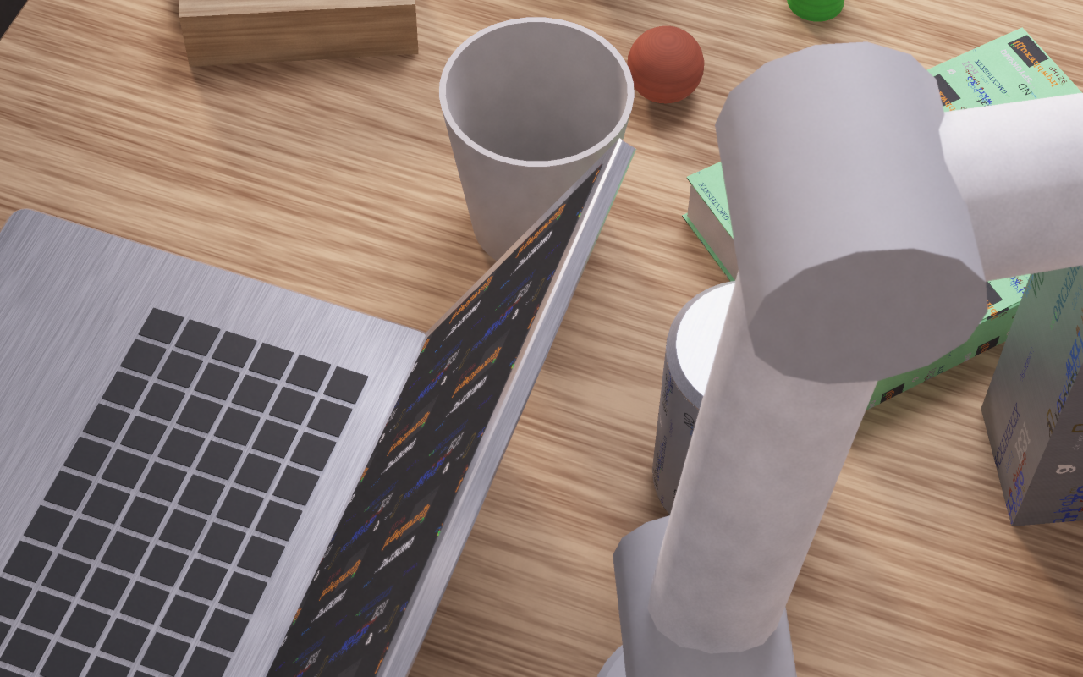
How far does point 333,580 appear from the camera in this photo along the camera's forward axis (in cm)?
82.4

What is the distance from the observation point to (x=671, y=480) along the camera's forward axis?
88.4cm

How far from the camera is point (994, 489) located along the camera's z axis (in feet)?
3.02

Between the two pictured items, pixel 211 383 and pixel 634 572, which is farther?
pixel 211 383

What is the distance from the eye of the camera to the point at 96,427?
92.0 cm

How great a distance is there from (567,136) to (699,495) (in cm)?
37.9

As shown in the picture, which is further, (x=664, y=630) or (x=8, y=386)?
(x=8, y=386)

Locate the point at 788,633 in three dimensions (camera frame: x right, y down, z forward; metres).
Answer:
(0.093, 0.110, 0.750)

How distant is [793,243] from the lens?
20.05 inches

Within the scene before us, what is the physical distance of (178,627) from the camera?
2.838 ft

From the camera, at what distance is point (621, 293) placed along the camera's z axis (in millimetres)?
980

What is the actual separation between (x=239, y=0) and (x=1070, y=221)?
1.941 ft

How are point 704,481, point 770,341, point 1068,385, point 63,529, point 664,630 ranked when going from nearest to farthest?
point 770,341 < point 704,481 < point 664,630 < point 1068,385 < point 63,529

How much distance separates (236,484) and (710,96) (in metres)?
0.33

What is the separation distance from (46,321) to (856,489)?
1.275 ft

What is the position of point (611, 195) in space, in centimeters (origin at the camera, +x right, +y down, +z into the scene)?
(2.7, -5.5, 77.1)

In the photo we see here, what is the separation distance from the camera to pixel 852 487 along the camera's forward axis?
0.92 meters

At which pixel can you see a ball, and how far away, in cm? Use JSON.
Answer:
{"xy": [666, 64], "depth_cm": 101.5}
